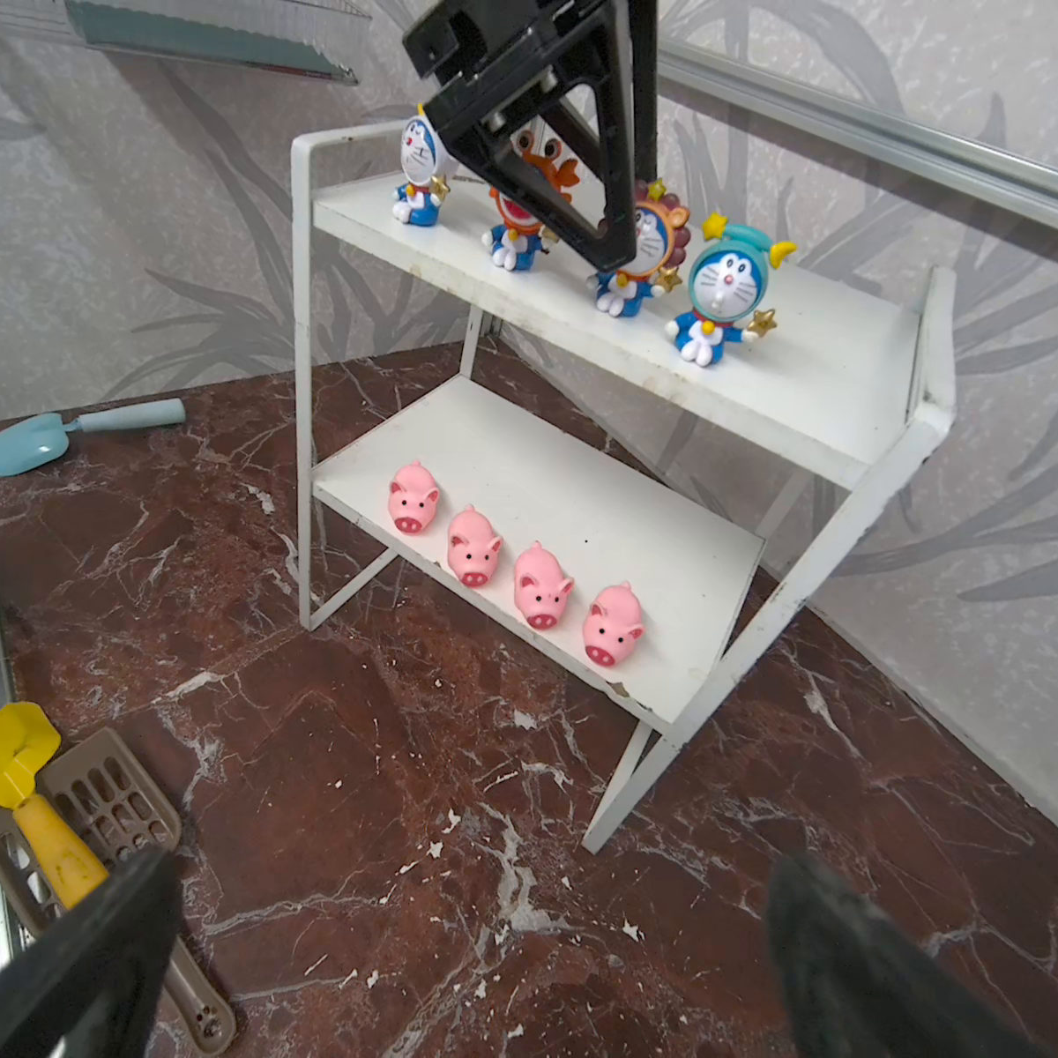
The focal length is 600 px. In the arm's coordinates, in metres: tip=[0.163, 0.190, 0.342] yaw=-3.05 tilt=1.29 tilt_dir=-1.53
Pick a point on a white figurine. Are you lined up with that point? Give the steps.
White figurine: at (418, 155)
Spot straight below the gripper: below the picture
Offset right in the picture ≈ -0.022 m
Offset up in the picture ≈ 0.282 m
Picture right, in the arm's axes = (cos(yaw), sin(yaw)) = (cos(-3.05), sin(-3.05)) = (-0.996, -0.091)
Picture up, in the arm's axes = (-sin(yaw), cos(yaw)) = (0.091, -0.996)
Move = offset right × picture right + offset up × picture up = -0.022 × (-0.996, -0.091) + 0.282 × (0.091, -0.996) = (0.048, -0.279) m
New position = tip + move = (0.163, 0.190) + (0.048, -0.279) = (0.211, -0.089) m
Distance to move = √(0.048² + (-0.279)²) = 0.283 m
Lined up (within 0.02 m)? 0.283 ≥ 0.02, so no
